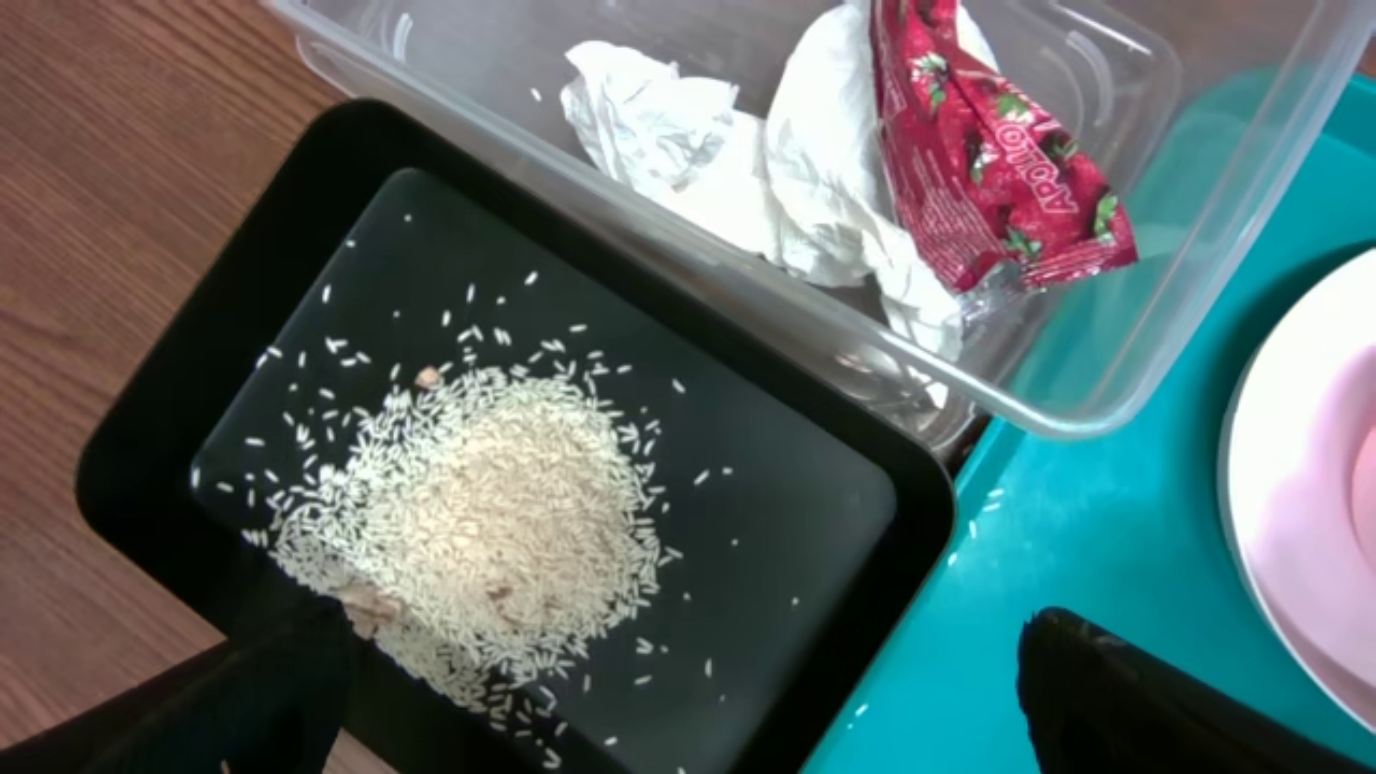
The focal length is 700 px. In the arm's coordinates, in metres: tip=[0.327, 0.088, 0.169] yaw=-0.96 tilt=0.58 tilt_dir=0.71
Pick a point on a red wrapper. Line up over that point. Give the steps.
Red wrapper: pixel (1005, 196)
Going straight down, the gripper lands at: (719, 532)
Gap right in the image: about 0.087 m
Gap up in the image: about 0.105 m
Image right, in the arm's axes = (cos(yaw), sin(yaw)) = (cos(-0.96), sin(-0.96)) = (0.574, -0.819)
Image up, in the arm's axes = (-sin(yaw), cos(yaw)) = (0.819, 0.574)
Move = gap right * image right + gap up * image up = 0.087 * (0.574, -0.819) + 0.105 * (0.819, 0.574) = (0.136, -0.011) m
Target = tip + move = (0.327, 0.088) + (0.136, -0.011) = (0.463, 0.077) m
Length of the move = sqrt(0.136^2 + (-0.011)^2) = 0.136 m
Lined up already (within 0.02 m)? 0.136 >= 0.02, so no
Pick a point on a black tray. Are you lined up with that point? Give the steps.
Black tray: pixel (366, 142)
Going straight down, the gripper lands at: (719, 532)
Gap right in the image: about -0.139 m
Gap up in the image: about 0.151 m
Image right, in the arm's axes = (cos(yaw), sin(yaw)) = (cos(-0.96), sin(-0.96)) = (0.574, -0.819)
Image up, in the arm's axes = (-sin(yaw), cos(yaw)) = (0.819, 0.574)
Move = gap right * image right + gap up * image up = -0.139 * (0.574, -0.819) + 0.151 * (0.819, 0.574) = (0.044, 0.201) m
Target = tip + move = (0.327, 0.088) + (0.044, 0.201) = (0.371, 0.289) m
Length of the move = sqrt(0.044^2 + 0.201^2) = 0.206 m
Lined up (within 0.02 m)? 0.206 >= 0.02, so no
